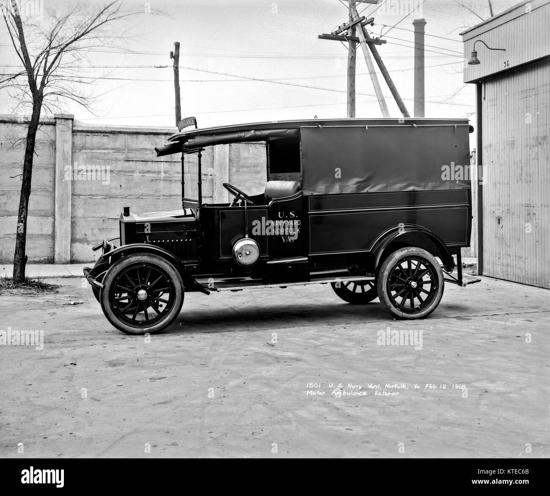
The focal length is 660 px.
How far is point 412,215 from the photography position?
8.55 meters

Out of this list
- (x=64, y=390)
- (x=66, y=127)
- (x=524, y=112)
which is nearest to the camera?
(x=64, y=390)

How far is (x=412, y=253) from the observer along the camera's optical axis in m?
8.27

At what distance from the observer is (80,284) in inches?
476

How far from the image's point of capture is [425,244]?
8539 millimetres

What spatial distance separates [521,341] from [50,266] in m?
10.6

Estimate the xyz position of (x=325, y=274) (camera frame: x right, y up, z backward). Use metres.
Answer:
(0.64, -0.34, -8.41)

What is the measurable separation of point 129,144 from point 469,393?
1174 cm

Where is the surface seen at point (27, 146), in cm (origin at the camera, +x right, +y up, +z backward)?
(-441, 181, -1173)

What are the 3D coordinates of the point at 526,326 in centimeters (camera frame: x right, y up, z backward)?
(301, -93, -785)

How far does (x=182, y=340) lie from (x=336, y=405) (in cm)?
289

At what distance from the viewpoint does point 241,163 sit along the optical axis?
1588 cm

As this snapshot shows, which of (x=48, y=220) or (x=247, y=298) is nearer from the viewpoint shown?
(x=247, y=298)

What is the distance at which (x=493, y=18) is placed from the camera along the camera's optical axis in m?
11.7

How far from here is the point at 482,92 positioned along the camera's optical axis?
12.6 meters

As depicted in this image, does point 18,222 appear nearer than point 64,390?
No

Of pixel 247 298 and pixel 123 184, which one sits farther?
pixel 123 184

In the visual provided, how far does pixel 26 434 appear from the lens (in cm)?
429

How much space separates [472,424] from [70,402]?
294 cm

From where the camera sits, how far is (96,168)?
15.1 m

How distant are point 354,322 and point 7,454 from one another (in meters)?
5.08

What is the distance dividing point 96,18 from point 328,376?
9.11 m
